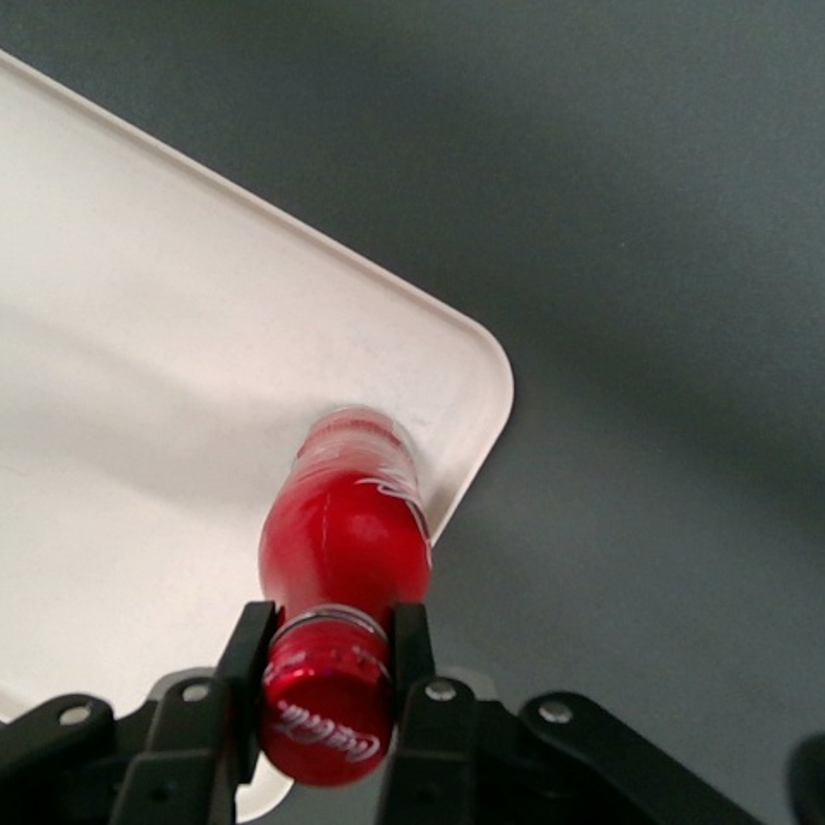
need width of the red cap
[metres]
0.023 m

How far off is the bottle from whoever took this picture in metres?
0.159 m

